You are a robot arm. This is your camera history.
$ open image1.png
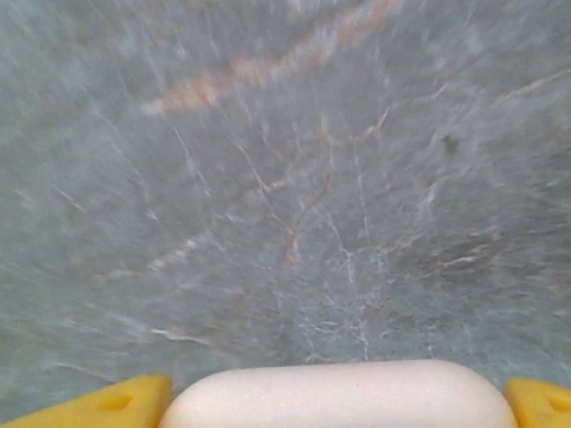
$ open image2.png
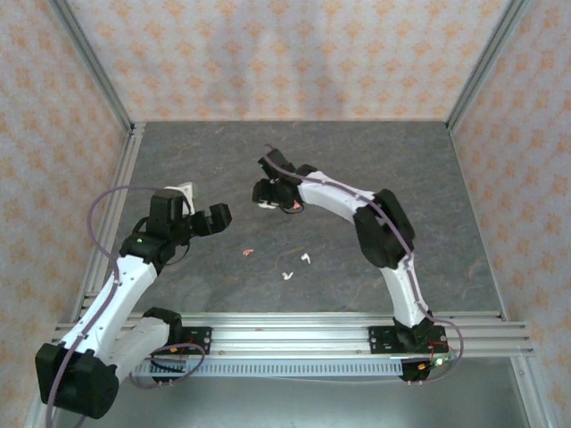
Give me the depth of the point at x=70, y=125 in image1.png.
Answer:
From where the picture was taken, the point at x=70, y=125 in image1.png is about 20.6 centimeters away.
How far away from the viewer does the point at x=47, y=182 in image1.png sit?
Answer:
The scene depth at the point at x=47, y=182 in image1.png is 21.5 centimeters.
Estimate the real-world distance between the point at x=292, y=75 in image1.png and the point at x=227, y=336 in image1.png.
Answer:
In the real scene, the point at x=292, y=75 in image1.png and the point at x=227, y=336 in image1.png are separated by 8.8 centimeters, point to point.
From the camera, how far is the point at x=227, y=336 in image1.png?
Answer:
The camera sees the point at x=227, y=336 in image1.png at a depth of 17.7 centimeters.
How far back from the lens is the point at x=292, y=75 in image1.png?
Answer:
The distance between the camera and the point at x=292, y=75 in image1.png comes out to 15.7 centimeters.
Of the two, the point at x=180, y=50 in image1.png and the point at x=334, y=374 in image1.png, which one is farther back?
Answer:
Comparing the point at x=334, y=374 in image1.png and the point at x=180, y=50 in image1.png, the more distant object is the point at x=180, y=50 in image1.png.
